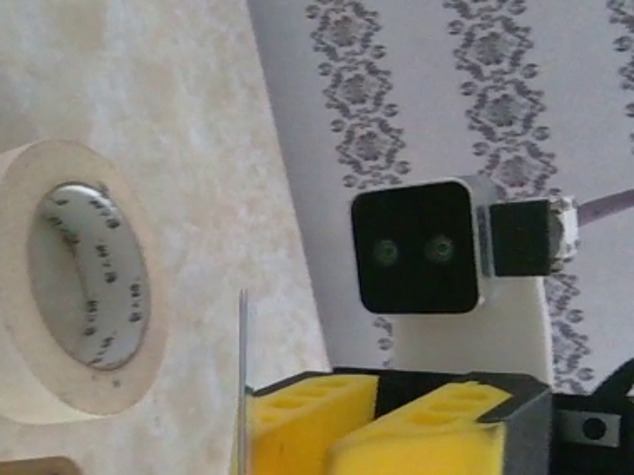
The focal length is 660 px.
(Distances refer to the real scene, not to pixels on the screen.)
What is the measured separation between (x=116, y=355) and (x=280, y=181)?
1.215 ft

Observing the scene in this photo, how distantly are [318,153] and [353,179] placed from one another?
0.047 meters

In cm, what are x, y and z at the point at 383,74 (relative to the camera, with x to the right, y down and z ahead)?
(6.5, -16.2, 69.0)

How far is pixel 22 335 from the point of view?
21.8 cm

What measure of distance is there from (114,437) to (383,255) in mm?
178

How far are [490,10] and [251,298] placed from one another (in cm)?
36.5

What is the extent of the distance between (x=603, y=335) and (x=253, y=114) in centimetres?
38.9

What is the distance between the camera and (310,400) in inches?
6.70

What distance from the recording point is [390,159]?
694 millimetres

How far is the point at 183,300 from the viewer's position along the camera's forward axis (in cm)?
40.5

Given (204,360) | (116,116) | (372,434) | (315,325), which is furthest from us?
(315,325)

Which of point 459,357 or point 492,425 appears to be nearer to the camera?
point 492,425

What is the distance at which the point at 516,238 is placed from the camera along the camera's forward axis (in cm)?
20.4

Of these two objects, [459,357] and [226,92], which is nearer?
[459,357]

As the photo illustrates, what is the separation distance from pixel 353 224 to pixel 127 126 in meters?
0.215

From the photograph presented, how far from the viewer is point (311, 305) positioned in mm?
646

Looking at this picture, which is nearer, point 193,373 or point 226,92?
point 193,373

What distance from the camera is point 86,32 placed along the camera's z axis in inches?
14.42

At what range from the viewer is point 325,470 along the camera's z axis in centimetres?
13.0

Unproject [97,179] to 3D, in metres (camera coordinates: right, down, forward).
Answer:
(-0.096, -0.026, 0.283)

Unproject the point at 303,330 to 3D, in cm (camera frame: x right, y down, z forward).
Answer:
(-1.3, 8.6, 61.0)

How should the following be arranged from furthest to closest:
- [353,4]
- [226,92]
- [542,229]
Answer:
[353,4] → [226,92] → [542,229]

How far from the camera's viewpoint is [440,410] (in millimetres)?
151
